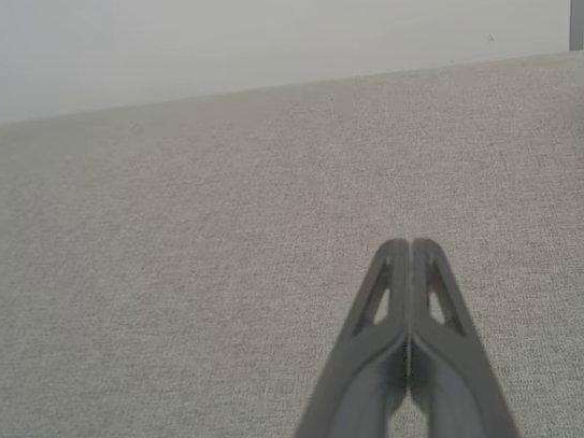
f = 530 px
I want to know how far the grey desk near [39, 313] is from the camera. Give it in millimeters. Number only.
300
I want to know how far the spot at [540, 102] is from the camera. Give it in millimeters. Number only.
346
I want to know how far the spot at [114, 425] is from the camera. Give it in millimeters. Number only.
234
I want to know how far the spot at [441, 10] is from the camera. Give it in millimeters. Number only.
634
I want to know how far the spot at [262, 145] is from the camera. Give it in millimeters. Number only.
384
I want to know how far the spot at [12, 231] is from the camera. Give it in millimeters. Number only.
375
